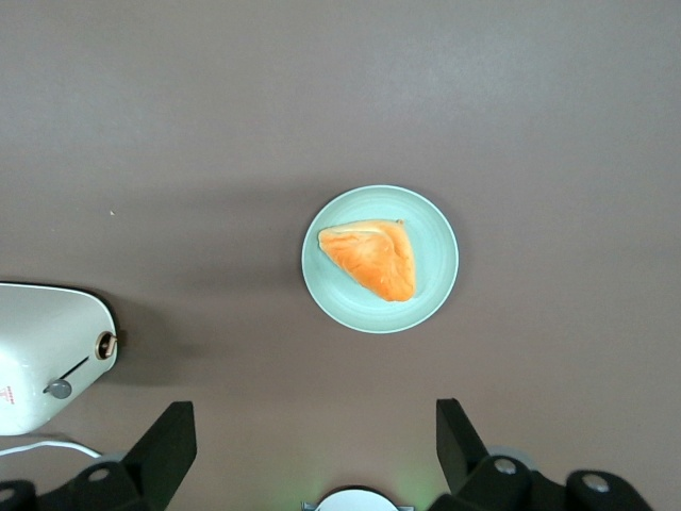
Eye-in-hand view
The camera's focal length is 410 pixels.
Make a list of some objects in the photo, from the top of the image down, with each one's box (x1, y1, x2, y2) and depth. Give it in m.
- light blue plate: [302, 185, 459, 333]; 0.528 m
- bread slice: [318, 220, 416, 301]; 0.506 m
- white toaster: [0, 283, 117, 435]; 0.484 m

